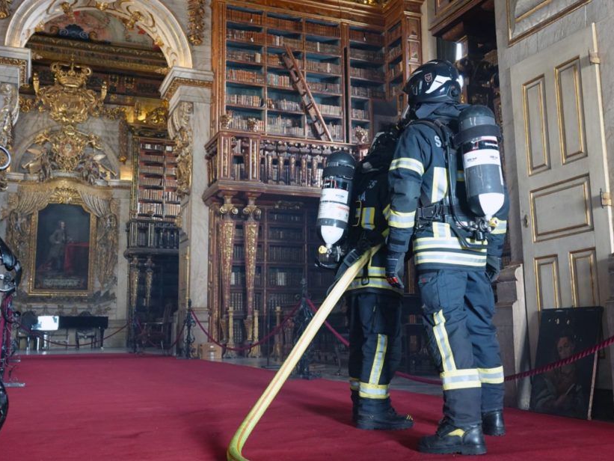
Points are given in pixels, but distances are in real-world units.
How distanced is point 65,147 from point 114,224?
7.54 ft

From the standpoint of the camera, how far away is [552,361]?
4.37 meters

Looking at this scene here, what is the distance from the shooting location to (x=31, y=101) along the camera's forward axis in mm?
16556

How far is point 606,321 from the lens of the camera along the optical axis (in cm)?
410

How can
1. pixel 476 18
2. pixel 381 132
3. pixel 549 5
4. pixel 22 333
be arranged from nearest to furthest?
pixel 381 132 < pixel 549 5 < pixel 476 18 < pixel 22 333

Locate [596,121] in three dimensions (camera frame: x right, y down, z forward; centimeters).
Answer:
(190, -71, 428)

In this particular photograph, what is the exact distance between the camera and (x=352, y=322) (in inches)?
150

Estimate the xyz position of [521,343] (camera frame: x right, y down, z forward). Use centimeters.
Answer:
(157, 83, 476)

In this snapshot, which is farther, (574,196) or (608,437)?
(574,196)

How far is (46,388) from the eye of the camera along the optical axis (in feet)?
19.6

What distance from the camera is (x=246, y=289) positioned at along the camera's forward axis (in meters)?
11.6

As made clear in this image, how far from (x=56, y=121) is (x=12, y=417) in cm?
1424

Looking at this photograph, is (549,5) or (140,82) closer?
(549,5)

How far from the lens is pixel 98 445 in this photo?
10.00 ft

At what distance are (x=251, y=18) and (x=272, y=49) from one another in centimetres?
69

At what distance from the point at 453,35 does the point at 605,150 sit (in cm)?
346

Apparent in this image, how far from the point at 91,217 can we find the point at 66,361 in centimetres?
721

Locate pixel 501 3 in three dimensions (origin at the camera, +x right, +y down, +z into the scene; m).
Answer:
(1.59, -1.86, 5.34)

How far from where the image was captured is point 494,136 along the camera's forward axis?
312cm

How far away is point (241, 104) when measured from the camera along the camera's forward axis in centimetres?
1214

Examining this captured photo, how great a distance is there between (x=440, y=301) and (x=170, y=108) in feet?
33.8

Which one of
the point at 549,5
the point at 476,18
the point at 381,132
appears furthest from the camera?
the point at 476,18

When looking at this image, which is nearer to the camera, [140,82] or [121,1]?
[121,1]
